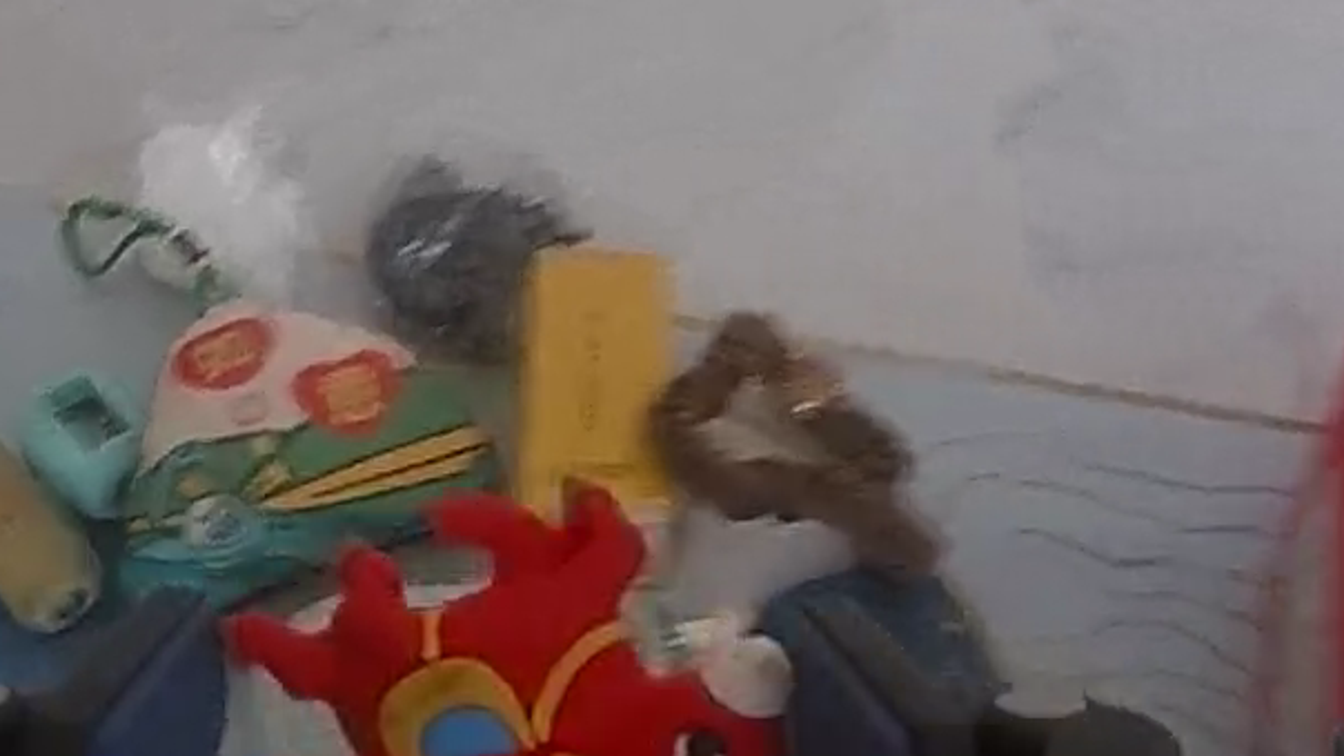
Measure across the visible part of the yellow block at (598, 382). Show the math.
Real span ≈ 3.1 cm
Endpoints: (518, 376), (664, 388)
Span in the image = √((664 - 518)² + (388 - 376)²) = 146 px
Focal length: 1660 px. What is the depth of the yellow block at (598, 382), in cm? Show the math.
Distance = focal length · real span / span in the image = 1660 · 3.1 / 146 = 35.2 cm
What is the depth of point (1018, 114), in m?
0.44
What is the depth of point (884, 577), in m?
0.34
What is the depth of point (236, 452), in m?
0.33
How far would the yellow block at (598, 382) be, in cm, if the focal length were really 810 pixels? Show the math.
Distance = focal length · real span / span in the image = 810 · 3.1 / 146 = 17.2 cm
